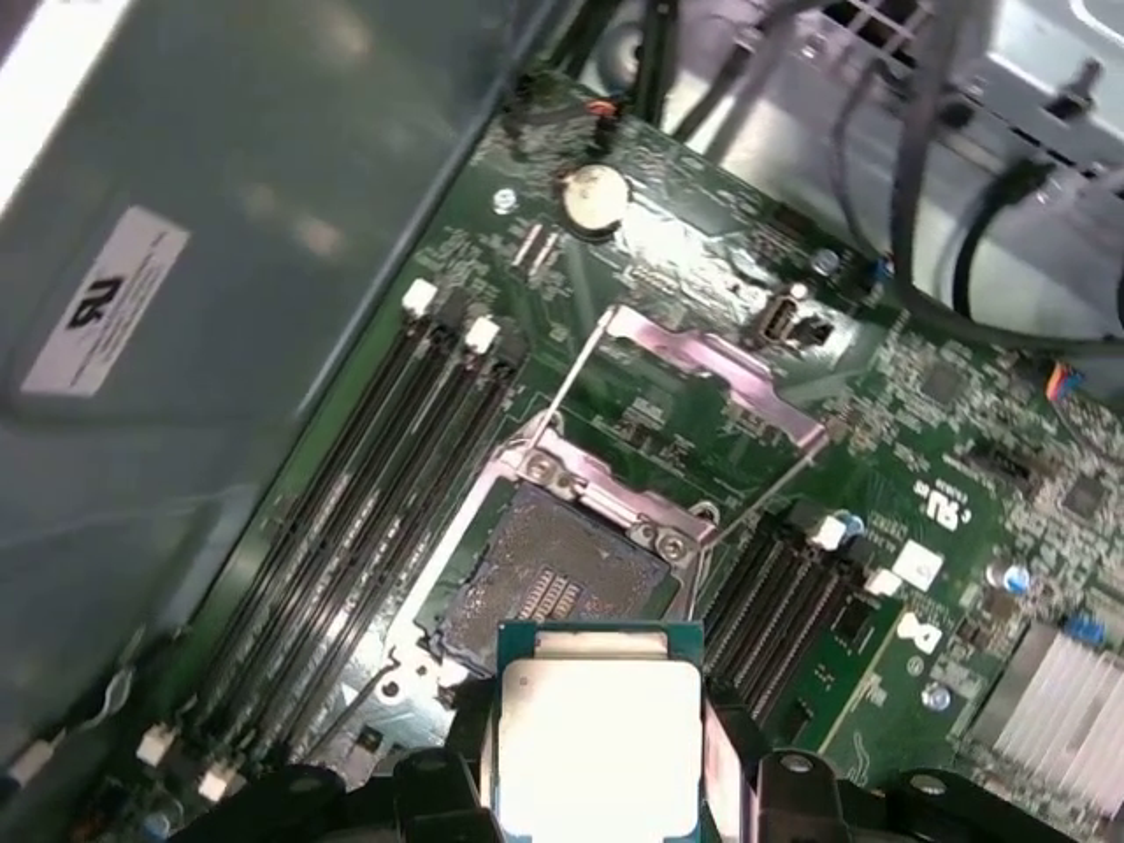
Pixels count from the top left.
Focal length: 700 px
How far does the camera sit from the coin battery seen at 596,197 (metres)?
0.209 m.

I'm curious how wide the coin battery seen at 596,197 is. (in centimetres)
2.0 cm.

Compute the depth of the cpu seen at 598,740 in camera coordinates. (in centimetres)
14.8 cm.

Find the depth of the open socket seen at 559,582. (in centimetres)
21.2 cm.

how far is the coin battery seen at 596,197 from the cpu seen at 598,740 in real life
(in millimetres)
149 mm.

